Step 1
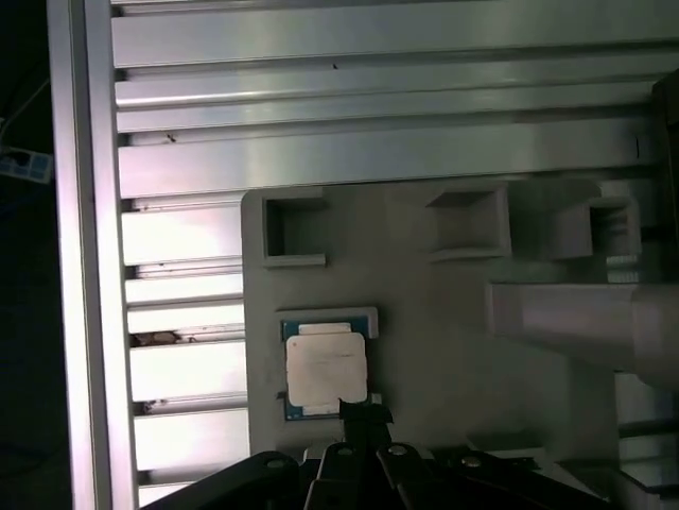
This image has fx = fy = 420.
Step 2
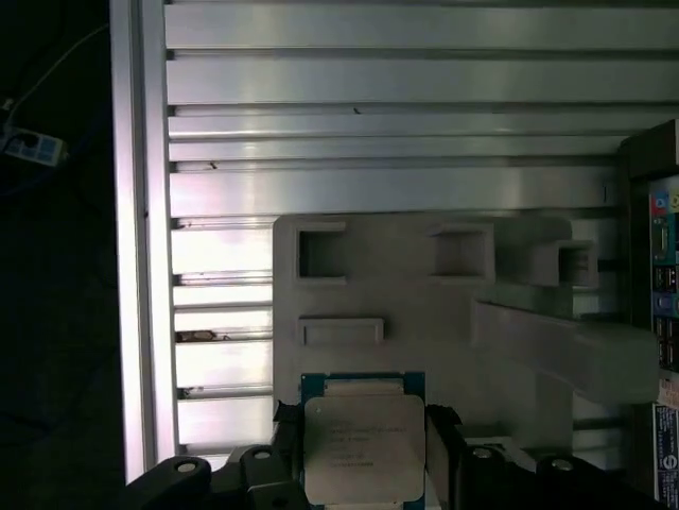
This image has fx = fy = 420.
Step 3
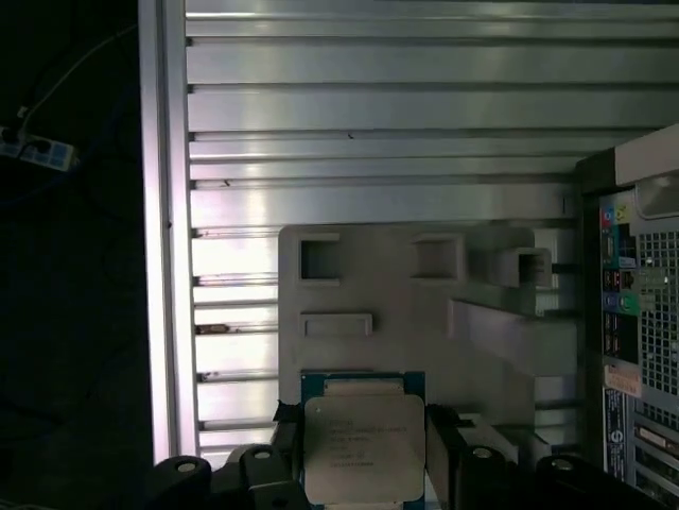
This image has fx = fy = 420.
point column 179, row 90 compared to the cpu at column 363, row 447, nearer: The cpu at column 363, row 447
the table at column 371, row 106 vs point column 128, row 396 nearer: The table at column 371, row 106
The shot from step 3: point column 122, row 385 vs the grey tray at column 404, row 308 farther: Point column 122, row 385
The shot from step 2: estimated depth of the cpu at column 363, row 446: 14.7 cm
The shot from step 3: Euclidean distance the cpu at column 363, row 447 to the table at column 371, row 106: 28.7 cm
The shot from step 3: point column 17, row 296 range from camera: 112.0 cm
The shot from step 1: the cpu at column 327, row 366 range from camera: 22.8 cm
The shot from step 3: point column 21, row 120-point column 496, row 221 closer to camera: Point column 496, row 221
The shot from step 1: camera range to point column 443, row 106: 25.9 cm
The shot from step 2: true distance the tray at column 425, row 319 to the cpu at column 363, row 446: 16.2 cm
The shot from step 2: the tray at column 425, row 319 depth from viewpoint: 29.9 cm
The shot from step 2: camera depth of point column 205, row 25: 29.6 cm
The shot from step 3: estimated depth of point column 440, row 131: 36.1 cm
